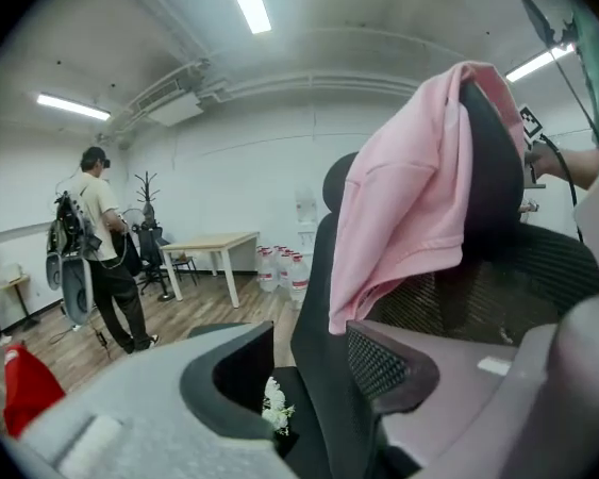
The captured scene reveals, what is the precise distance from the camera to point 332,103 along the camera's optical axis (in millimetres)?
2111

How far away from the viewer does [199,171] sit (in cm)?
258.3

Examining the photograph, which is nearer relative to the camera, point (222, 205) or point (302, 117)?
point (302, 117)

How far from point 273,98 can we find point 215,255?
9.670 ft

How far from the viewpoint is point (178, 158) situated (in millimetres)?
2592

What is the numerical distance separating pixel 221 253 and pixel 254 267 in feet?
3.757

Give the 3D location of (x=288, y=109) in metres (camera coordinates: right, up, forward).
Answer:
(-0.200, 2.122, 2.208)

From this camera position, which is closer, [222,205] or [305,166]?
[305,166]

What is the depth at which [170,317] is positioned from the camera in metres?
1.599

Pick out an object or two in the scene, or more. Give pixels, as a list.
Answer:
- garment [417,188]

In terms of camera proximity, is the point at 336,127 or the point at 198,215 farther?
the point at 198,215

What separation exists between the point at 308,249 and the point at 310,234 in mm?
214

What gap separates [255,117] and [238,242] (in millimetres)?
2092

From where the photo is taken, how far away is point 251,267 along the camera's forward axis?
8.973 ft

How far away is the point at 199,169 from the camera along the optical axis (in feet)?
8.446

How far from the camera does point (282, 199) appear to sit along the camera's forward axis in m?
2.476

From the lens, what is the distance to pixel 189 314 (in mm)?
1687

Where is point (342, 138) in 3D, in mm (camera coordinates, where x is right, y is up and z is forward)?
(638, 1562, 2199)
